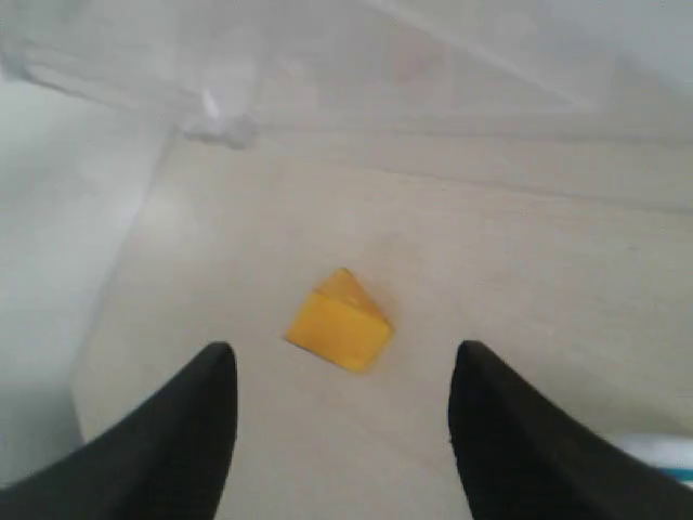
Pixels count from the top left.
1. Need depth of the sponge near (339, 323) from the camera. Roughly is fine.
The camera is 28 centimetres from the sponge near (339, 323).
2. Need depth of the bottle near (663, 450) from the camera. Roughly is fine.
The camera is 17 centimetres from the bottle near (663, 450).
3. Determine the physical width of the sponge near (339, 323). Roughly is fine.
Close to 5 centimetres.
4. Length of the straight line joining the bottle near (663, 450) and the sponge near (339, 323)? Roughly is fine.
I get 15 centimetres.
